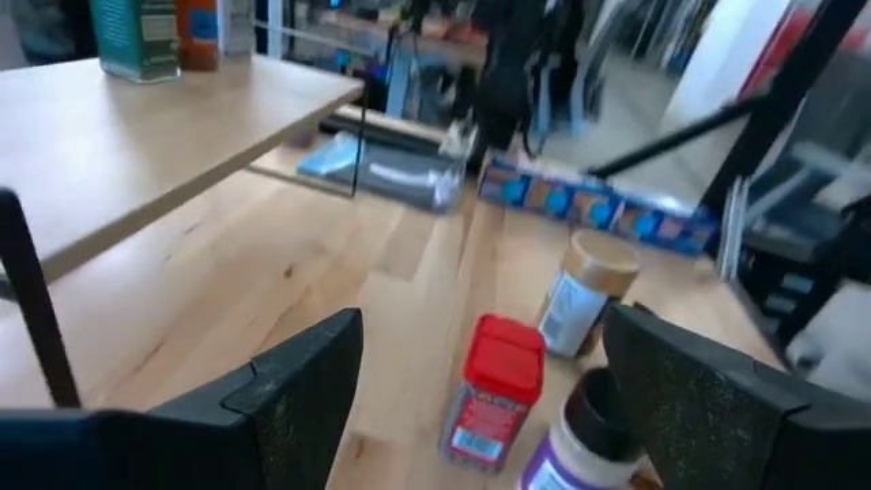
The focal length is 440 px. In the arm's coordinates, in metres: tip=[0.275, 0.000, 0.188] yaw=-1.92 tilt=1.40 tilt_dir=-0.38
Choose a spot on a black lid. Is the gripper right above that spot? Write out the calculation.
Black lid: pixel (596, 419)
Spot straight below the gripper: below the image
Error right in the image ≈ 0.088 m
Error up in the image ≈ 0.057 m
Image right, in the arm's axes = (cos(yaw), sin(yaw)) = (cos(-1.92), sin(-1.92)) = (-0.342, -0.940)
Image up, in the arm's axes = (-sin(yaw), cos(yaw)) = (0.940, -0.342)
Move = error right × image right + error up × image up = 0.088 × (-0.342, -0.940) + 0.057 × (0.940, -0.342) = (0.023, -0.102) m
Target = tip + move = (0.275, 0.000) + (0.023, -0.102) = (0.298, -0.102) m
Length of the move = √(0.023² + (-0.102)²) = 0.105 m
Lined up (within 0.02 m)? 0.105 ≥ 0.02, so no
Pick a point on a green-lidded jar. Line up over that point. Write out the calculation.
Green-lidded jar: pixel (134, 22)
Spot straight below the gripper: below the image
Error right in the image ≈ -0.245 m
Error up in the image ≈ 0.279 m
Image right, in the arm's axes = (cos(yaw), sin(yaw)) = (cos(-1.92), sin(-1.92)) = (-0.342, -0.940)
Image up, in the arm's axes = (-sin(yaw), cos(yaw)) = (0.940, -0.342)
Move = error right × image right + error up × image up = -0.245 × (-0.342, -0.940) + 0.279 × (0.940, -0.342) = (0.346, 0.135) m
Target = tip + move = (0.275, 0.000) + (0.346, 0.135) = (0.621, 0.135) m
Length of the move = √(0.346² + 0.135²) = 0.371 m
Lined up to begin with (within 0.02 m)? 0.371 ≥ 0.02, so no
